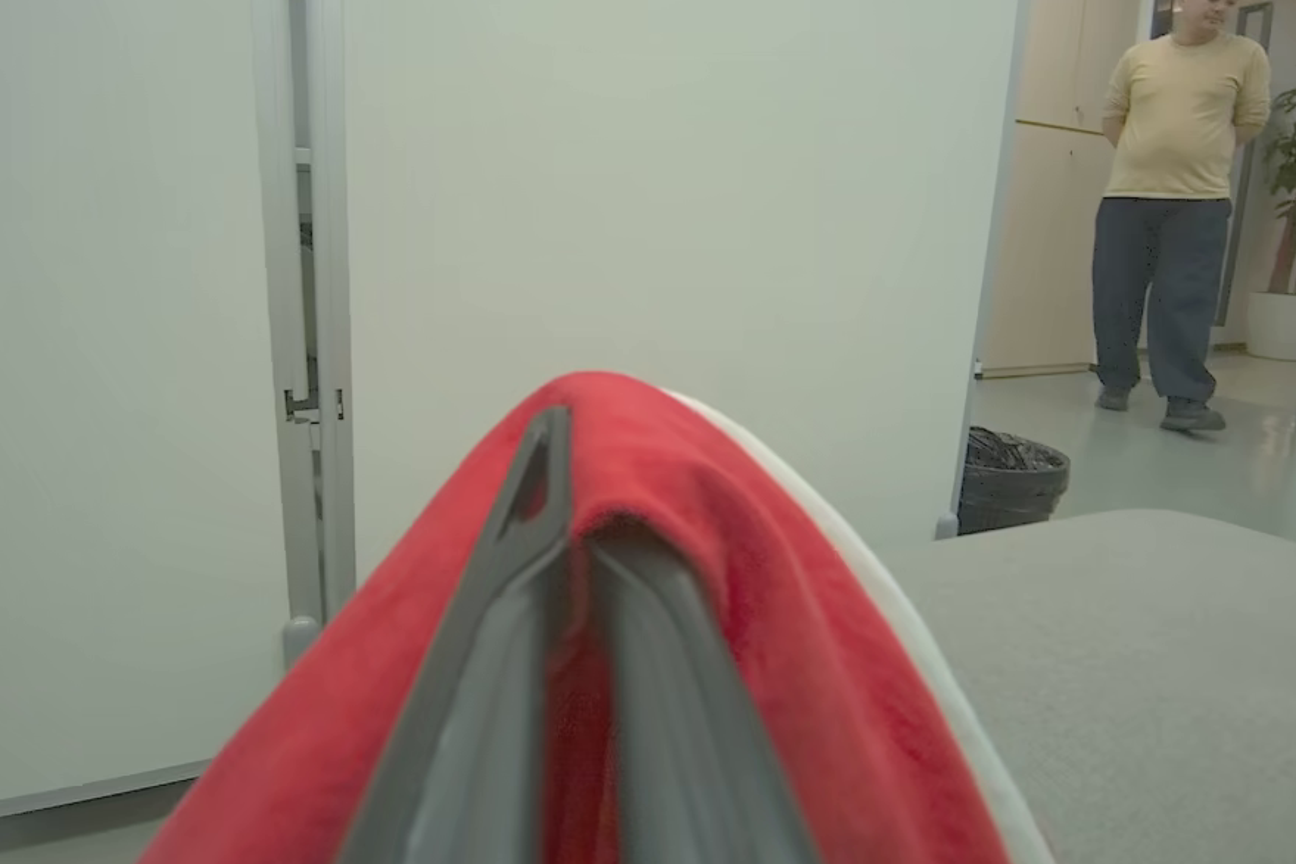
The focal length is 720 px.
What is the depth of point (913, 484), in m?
1.16
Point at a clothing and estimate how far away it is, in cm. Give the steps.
Position in the image: (1184, 89)
Endpoints: (1184, 198), (1190, 46)
Apparent size = √((1190 − 1184)² + (198 − 46)²) = 152 px
Real size ≈ 47.9 cm
Distance from the camera = focal length × real size / apparent size = 720 × 47.9 / 152 = 226.9 cm
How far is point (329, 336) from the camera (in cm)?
78.6
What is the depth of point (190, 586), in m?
0.78
